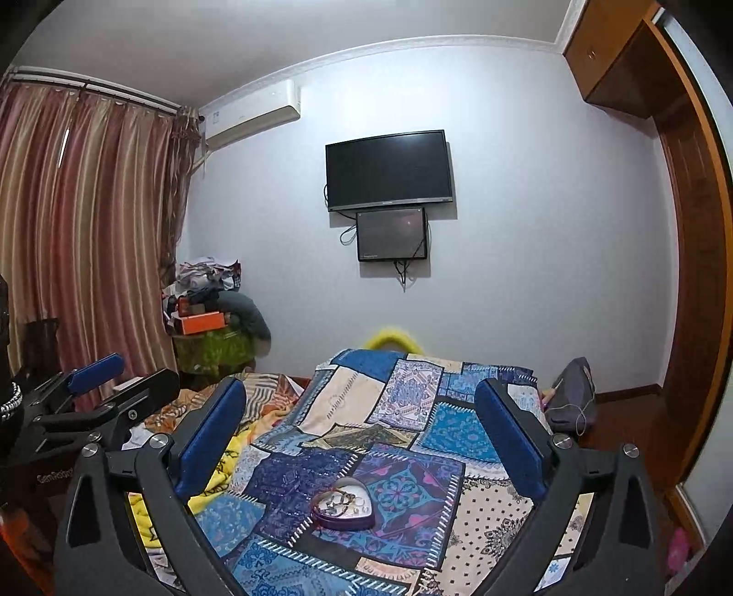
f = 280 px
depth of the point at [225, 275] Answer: 178.4 cm.
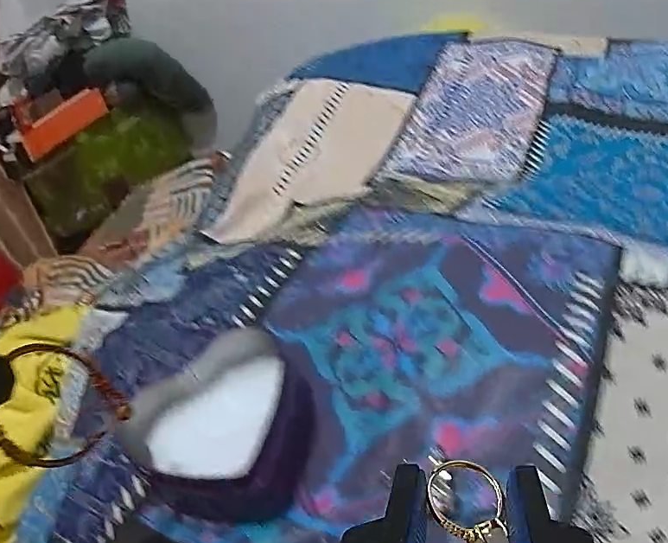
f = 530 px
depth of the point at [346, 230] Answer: 38.6 cm.
